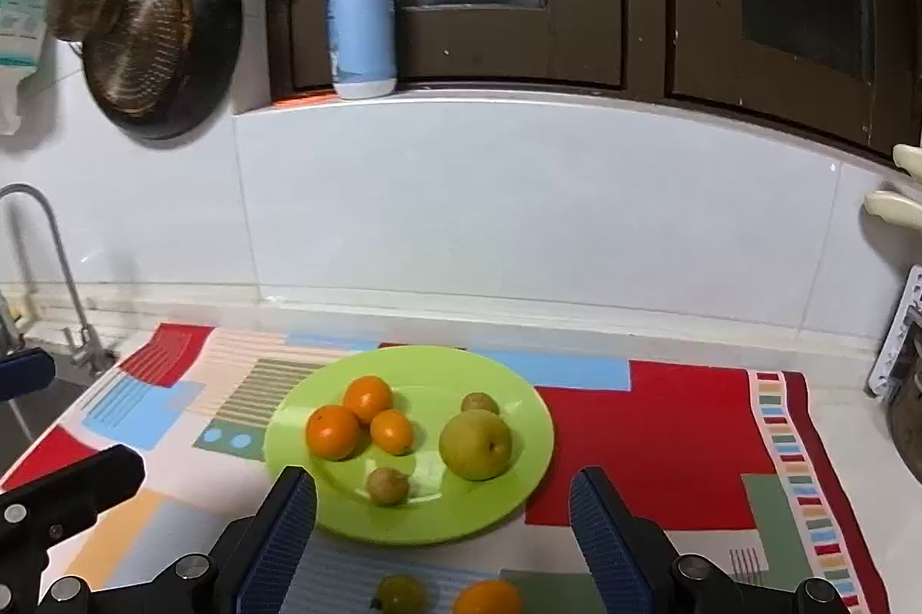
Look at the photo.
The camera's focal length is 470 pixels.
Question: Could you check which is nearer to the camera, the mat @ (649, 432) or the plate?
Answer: The plate.

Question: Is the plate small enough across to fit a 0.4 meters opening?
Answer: Yep.

